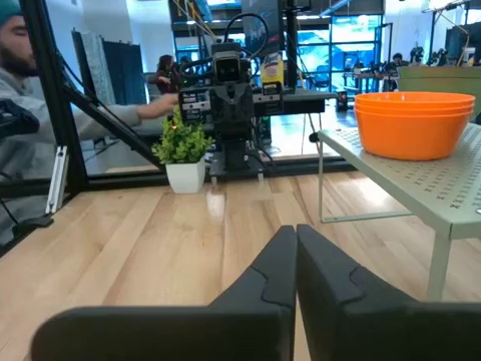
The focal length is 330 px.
- Do you know how wide the orange bowl near x=399, y=136 is (centimeters)? Leave out the unit.
= 4.6
- distance camera the orange bowl near x=399, y=136
I need it in centimeters. Leave out the unit.
= 32.0
